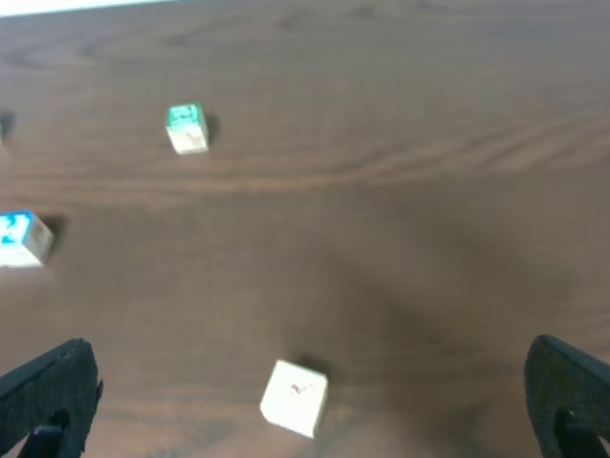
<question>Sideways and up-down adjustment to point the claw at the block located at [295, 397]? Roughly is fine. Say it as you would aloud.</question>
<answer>Left by one centimetre and down by thirteen centimetres</answer>
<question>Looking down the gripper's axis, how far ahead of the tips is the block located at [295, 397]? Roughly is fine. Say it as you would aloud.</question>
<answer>Eleven centimetres</answer>
